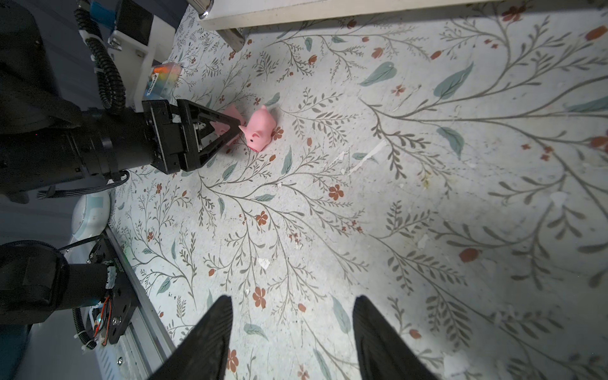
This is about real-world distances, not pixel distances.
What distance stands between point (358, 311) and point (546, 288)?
0.118 metres

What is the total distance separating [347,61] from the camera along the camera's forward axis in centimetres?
22.8

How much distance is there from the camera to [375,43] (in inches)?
8.47

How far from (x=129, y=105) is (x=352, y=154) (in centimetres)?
23.2

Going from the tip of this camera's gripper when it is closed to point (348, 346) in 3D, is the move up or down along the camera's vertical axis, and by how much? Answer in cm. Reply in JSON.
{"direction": "down", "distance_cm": 6.4}

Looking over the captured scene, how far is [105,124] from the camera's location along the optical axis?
19.1 cm

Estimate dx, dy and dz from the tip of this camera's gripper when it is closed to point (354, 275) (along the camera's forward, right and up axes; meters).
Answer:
(0.077, 0.050, -0.018)

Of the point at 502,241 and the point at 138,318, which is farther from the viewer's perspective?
the point at 138,318

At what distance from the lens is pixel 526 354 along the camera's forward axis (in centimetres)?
11.5

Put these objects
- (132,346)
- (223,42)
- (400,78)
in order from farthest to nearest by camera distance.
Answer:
(223,42) > (132,346) > (400,78)

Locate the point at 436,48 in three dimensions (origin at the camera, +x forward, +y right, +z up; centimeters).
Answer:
(18.2, 12.3, 11.0)

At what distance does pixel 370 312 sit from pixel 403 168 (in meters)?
0.125

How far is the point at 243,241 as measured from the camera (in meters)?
0.242

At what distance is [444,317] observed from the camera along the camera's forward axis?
137mm

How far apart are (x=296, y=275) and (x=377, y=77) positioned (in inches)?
7.57

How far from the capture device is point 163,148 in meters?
0.206

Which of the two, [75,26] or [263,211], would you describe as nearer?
[263,211]

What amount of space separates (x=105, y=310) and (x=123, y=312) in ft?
0.145

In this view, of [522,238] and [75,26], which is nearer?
[522,238]

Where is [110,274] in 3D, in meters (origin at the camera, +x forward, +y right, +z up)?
(0.354, -0.305, -0.139)

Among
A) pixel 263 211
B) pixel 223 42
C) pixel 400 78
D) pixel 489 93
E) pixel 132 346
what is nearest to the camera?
pixel 489 93

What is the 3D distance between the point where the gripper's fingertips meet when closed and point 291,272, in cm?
11.0

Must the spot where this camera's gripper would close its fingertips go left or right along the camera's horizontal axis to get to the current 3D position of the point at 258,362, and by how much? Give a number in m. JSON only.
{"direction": "left", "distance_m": 0.031}

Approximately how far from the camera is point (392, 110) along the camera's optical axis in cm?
18.9

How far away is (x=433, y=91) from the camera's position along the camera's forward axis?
0.174 meters

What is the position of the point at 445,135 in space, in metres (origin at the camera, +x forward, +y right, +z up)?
(0.162, 0.116, 0.036)

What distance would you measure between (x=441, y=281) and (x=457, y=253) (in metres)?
0.020
